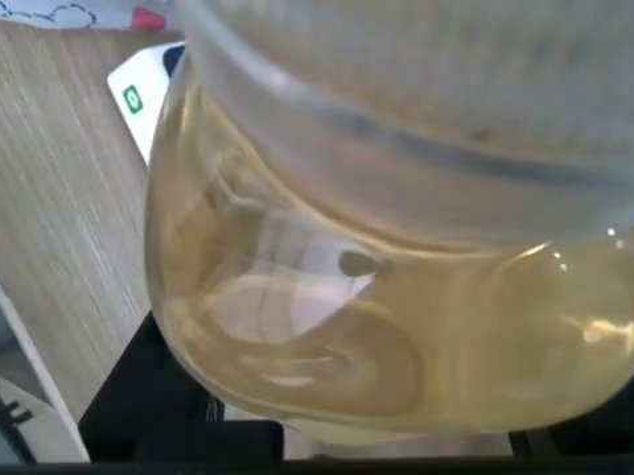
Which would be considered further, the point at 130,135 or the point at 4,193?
the point at 130,135

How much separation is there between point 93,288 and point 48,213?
57 mm

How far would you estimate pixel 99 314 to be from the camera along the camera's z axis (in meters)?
0.29

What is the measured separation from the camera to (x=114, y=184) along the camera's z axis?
31.2 centimetres

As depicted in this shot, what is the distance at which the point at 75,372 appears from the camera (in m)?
0.27

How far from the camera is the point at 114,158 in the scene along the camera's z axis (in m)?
0.32

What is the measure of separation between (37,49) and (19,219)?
11.8 centimetres

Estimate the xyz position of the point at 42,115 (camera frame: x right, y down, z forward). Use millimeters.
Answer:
(-182, -81, 282)

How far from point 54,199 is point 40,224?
1.9 centimetres

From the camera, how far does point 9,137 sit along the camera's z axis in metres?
0.27

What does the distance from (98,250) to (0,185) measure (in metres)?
0.07

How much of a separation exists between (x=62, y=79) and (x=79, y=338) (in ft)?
0.58

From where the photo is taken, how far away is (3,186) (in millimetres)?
259

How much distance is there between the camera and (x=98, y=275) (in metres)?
0.29

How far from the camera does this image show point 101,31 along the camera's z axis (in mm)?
317

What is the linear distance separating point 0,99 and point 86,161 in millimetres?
60

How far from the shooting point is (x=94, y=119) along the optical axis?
1.009 ft

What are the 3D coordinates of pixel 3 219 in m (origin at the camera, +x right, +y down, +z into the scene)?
(-0.189, -0.011, 0.256)

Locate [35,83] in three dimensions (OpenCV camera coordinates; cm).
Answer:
(-18.6, -10.2, 28.1)
